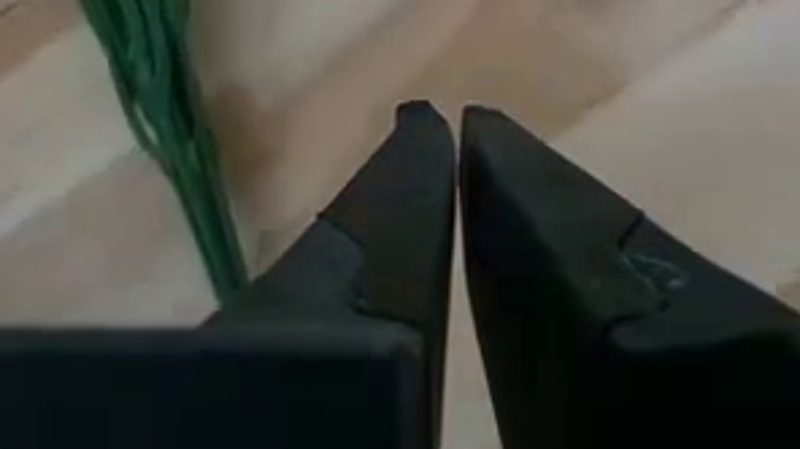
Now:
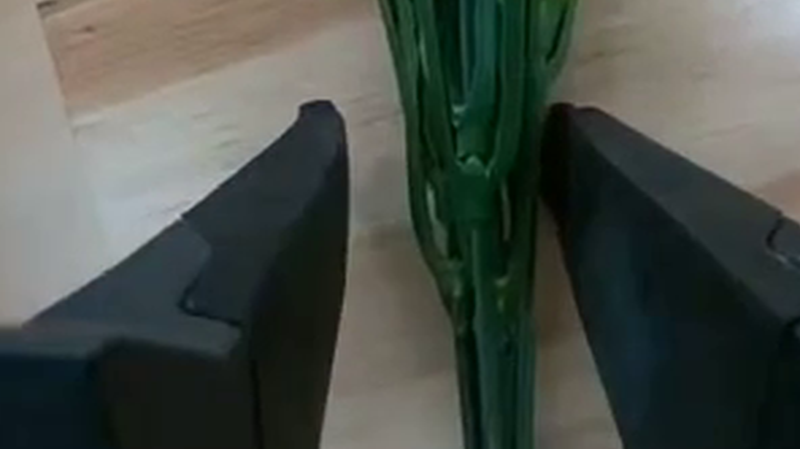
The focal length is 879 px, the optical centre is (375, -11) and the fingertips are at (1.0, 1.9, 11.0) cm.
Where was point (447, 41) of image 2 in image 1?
[122, 19]
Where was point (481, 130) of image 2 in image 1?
[146, 60]
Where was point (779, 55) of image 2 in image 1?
out of view
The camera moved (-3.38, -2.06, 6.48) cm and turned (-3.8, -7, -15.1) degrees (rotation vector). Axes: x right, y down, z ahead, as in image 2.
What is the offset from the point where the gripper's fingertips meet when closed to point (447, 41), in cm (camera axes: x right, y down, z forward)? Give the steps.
In image 1: (122, 19)
Lens distortion: small
Without the rotation = (122, 19) rotated by (3.8, 7, 15.1) degrees = (242, -90)
Shift in x = 242 - 447 = -205 px
Pixels from centre = 242 - 375 = -133 px
Depth = (focal length · move right - pixels from centre · move ahead) / shift = (879 · (-3.38) - (-133) · 6.48) / (-205) = (-2971.02 - (-861.84)) / (-205) = -2109.18 / (-205) = 10.3 cm
Right of the camera = (x - centre x) · depth / focal length = (447 - 375) · 10.3 / 879 = 0.8 cm
Down from the camera = (y - centre y) · depth / focal length = (41 - (-11)) · 10.3 / 879 = 0.6 cm
From the fingertips = (right, down, depth) - fingertips = (0.8, 0.6, 10.3) - (1.0, 1.9, 11.0) = (-0.2, -1.3, -0.7) cm
Would closing now pinch that exact spot? maybe
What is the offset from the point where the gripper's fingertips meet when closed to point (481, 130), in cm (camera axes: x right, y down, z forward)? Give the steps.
In image 1: (146, 60)
Lens distortion: small
Without the rotation = (146, 60) rotated by (3.8, 7, 15.1) degrees = (254, -45)
Shift in x = 254 - 481 = -227 px
Pixels from centre = 254 - 375 = -121 px
Depth = (focal length · move right - pixels from centre · move ahead) / shift = (879 · (-3.38) - (-121) · 6.48) / (-227) = (-2971.02 - (-784.08)) / (-227) = -2186.94 / (-227) = 9.6 cm
Right of the camera = (x - centre x) · depth / focal length = (481 - 375) · 9.6 / 879 = 1.2 cm
Down from the camera = (y - centre y) · depth / focal length = (130 - (-11)) · 9.6 / 879 = 1.5 cm
From the fingertips = (right, down, depth) - fingertips = (1.2, 1.5, 9.6) - (1.0, 1.9, 11.0) = (0.2, -0.4, -1.4) cm
Would closing now pinch that exact spot? yes
